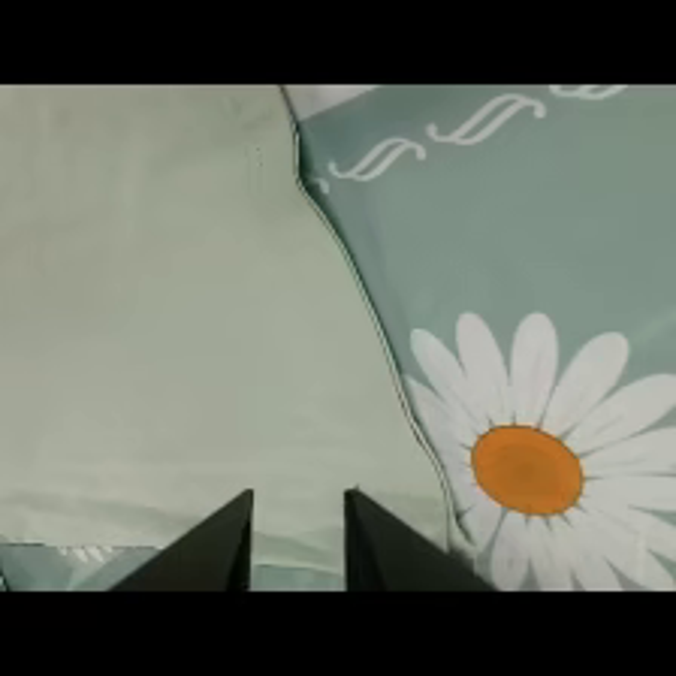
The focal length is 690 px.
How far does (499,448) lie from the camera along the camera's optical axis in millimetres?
243

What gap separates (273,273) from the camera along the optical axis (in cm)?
25.7

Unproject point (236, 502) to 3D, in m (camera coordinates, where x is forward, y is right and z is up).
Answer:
(0.183, -0.015, -0.034)

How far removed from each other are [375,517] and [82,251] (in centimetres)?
19.9

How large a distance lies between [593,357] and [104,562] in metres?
0.350

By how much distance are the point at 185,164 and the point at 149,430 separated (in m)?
0.150

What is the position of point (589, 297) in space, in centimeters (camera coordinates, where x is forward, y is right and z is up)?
(19.9, 8.5, 2.3)

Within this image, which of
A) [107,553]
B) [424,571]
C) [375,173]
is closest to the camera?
[424,571]

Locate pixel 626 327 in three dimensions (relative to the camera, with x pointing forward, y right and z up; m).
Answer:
(0.198, 0.095, 0.014)

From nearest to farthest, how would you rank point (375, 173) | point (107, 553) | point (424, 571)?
point (424, 571)
point (375, 173)
point (107, 553)

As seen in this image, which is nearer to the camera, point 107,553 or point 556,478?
point 556,478

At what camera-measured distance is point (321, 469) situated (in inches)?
11.78

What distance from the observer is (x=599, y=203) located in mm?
185

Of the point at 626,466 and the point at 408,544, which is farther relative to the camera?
the point at 626,466

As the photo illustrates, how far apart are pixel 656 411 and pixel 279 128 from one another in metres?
0.146

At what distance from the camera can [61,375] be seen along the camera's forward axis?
370 mm

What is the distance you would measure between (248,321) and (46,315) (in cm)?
12.9

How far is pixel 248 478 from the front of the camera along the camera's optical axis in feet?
1.078

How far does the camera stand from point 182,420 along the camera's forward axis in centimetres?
33.4

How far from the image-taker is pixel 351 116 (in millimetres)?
209

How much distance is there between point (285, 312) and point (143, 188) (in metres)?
0.074

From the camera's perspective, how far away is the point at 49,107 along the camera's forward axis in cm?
27.2
